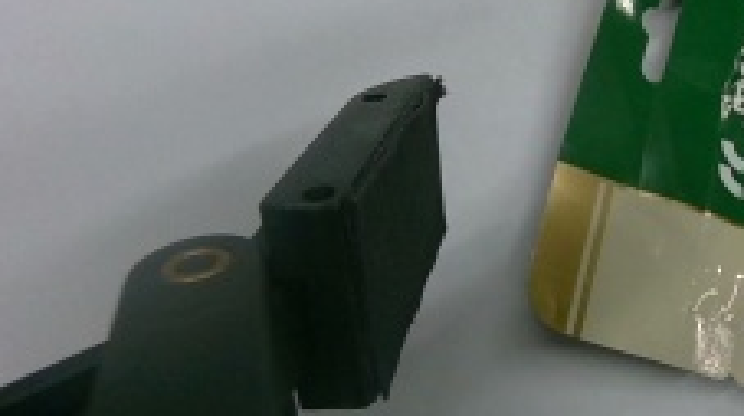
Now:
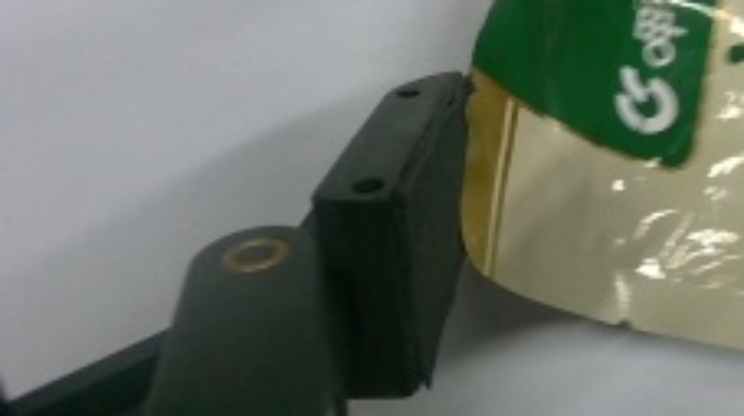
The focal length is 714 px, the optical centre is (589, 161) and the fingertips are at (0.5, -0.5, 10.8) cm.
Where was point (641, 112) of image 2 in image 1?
[739, 181]
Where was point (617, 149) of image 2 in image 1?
[715, 217]
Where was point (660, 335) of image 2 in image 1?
out of view
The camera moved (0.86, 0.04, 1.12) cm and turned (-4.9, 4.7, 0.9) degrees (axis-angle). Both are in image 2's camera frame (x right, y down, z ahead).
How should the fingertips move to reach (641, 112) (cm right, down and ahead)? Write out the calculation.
Same point in image 1: (739, 181)
Lens distortion: small
Corrected for the turn = (739, 181) rotated by (4.9, -4.7, -0.9) degrees = (679, 118)
Parallax in x = 679 - 641 = 38 px
Pixels from centre = 679 - 589 = 90 px
Depth = (focal length × move right - pixels from centre × move ahead) / parallax = (714 × 0.86 - 90 × 1.12) / 38 = (614.04 - 100.8) / 38 = 513.24 / 38 = 13.5 cm
Right of the camera = (x - centre x) × depth / focal length = (641 - 589) × 13.5 / 714 = 1.0 cm
Down from the camera = (y - centre y) × depth / focal length = (112 - 161) × 13.5 / 714 = -0.9 cm
From the fingertips = (right, down, depth) - fingertips = (1.0, -0.9, 13.5) - (0.5, -0.5, 10.8) = (0.5, -0.4, 2.7) cm
If I closed now, would that point be between the fingertips? no
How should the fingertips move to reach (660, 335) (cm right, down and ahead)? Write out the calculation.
Same point in image 1: out of view, so can't triangulate
Depth by eye ≈ 12.5 cm
Right of the camera = (x - centre x) × depth / focal length = (660 - 589) × 12.5 / 714 = 1.2 cm
Down from the camera = (y - centre y) × depth / focal length = (335 - 161) × 12.5 / 714 = 3.0 cm
From the fingertips = (right, down, depth) - fingertips = (1.2, 3.0, 12.5) - (0.5, -0.5, 10.8) = (0.7, 3.5, 1.7) cm
If I closed now, would that point be between the fingertips? no
